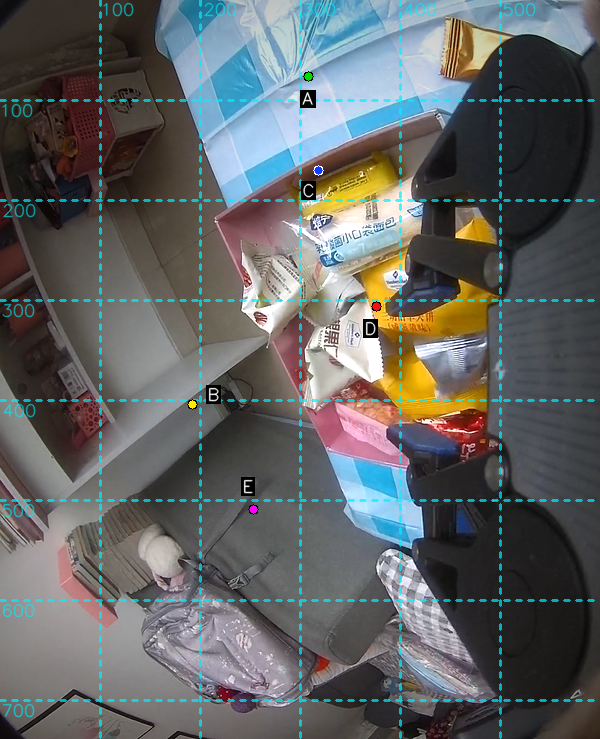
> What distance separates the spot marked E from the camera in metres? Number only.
0.722
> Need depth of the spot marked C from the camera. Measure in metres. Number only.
0.192
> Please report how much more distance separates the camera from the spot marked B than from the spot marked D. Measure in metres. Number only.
0.938
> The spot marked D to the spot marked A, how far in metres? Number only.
0.178
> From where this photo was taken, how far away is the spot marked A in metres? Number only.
0.177
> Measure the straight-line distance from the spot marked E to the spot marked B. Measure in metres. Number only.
0.556
